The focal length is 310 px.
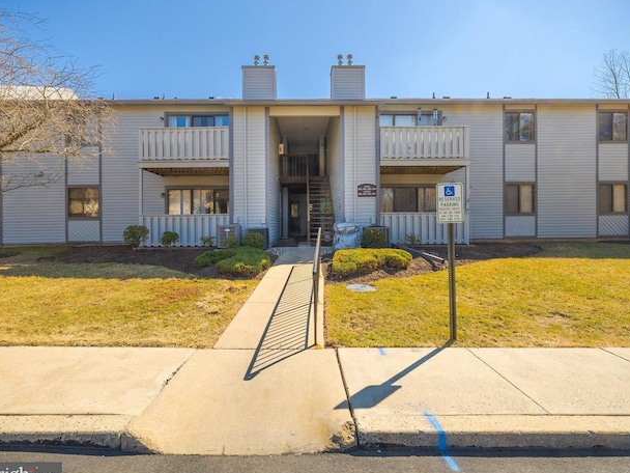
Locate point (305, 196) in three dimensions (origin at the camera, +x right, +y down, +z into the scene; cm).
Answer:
(-61, -242, 1893)

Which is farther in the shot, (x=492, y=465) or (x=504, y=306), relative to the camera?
(x=504, y=306)

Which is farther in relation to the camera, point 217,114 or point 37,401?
point 217,114

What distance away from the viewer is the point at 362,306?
20.0 feet

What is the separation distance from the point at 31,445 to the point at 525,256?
1266 centimetres

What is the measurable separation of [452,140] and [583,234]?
9.03 metres

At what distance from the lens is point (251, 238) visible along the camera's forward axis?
1169 centimetres

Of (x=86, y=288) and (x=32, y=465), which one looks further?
(x=86, y=288)

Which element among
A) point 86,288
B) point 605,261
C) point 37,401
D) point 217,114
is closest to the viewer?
point 37,401

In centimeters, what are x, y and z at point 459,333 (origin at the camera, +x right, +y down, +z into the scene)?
(235, 158, 508)

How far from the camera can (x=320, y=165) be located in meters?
18.0

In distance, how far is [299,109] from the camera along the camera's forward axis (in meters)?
12.7

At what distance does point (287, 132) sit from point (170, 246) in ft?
27.2

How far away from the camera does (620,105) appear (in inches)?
599

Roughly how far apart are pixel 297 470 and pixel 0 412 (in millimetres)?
2992

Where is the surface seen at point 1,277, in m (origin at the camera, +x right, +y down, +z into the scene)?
(-8.30, 1.08, 8.17)

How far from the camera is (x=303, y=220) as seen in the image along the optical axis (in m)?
19.2

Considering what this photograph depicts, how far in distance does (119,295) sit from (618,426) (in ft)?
26.4

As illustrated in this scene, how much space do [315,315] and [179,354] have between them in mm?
2025

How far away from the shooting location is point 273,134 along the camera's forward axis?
1389cm

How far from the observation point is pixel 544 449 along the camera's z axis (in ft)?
8.98

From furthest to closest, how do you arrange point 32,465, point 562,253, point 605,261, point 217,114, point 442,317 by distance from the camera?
point 217,114
point 562,253
point 605,261
point 442,317
point 32,465

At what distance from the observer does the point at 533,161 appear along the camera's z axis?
601 inches
